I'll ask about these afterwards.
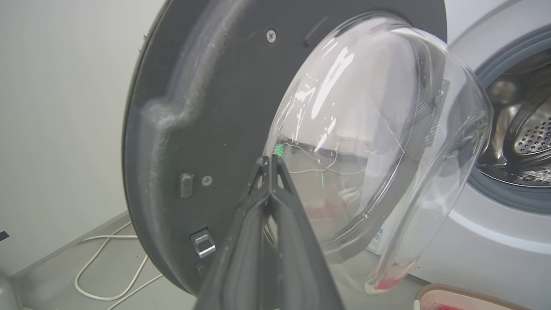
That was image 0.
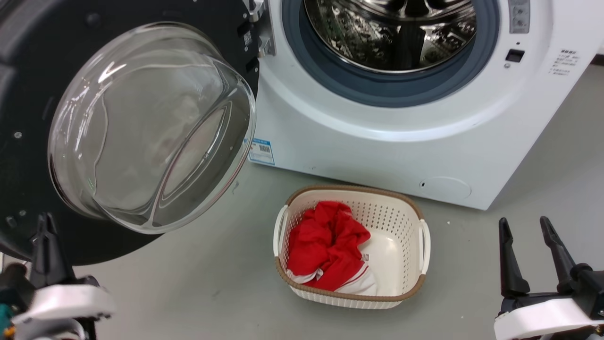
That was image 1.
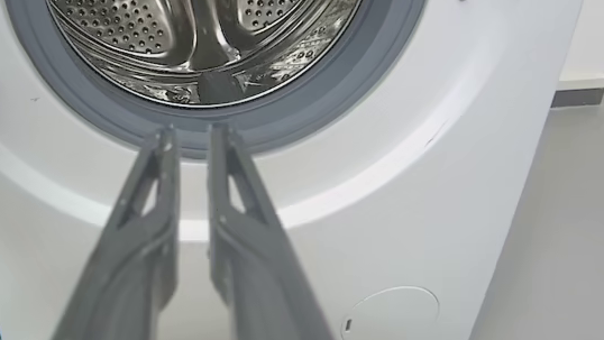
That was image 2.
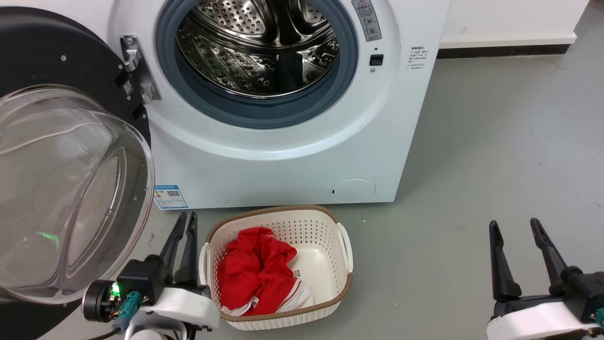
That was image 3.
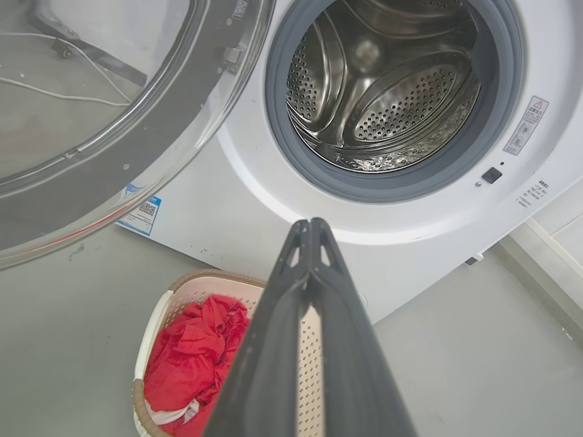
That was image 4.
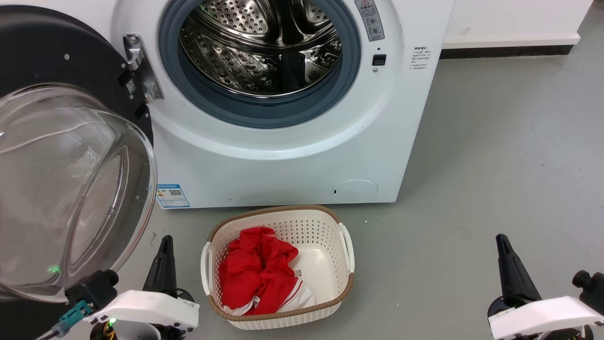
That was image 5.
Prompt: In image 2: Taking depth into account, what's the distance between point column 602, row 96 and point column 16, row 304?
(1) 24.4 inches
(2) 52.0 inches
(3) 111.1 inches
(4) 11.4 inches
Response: 2

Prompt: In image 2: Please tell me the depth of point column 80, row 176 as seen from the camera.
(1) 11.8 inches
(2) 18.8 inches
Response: 2

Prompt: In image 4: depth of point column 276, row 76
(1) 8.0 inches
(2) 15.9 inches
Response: 2

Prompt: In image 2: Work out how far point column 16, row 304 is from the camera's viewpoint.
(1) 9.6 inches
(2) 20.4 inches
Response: 2

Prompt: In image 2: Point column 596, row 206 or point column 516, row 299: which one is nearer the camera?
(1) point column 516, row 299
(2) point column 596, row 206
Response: 1

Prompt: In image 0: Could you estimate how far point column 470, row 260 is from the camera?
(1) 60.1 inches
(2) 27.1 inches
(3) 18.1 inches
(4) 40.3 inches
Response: 3

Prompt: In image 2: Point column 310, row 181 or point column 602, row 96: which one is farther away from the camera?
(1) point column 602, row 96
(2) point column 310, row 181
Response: 1

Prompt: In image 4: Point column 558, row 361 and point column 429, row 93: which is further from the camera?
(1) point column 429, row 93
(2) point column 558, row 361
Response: 2

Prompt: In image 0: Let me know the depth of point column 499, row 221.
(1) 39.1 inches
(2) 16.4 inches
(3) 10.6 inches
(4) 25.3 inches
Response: 2

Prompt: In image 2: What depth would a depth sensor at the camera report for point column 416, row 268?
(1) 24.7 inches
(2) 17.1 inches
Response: 1

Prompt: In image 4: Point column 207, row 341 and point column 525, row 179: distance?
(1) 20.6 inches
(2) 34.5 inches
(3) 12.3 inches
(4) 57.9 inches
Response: 1

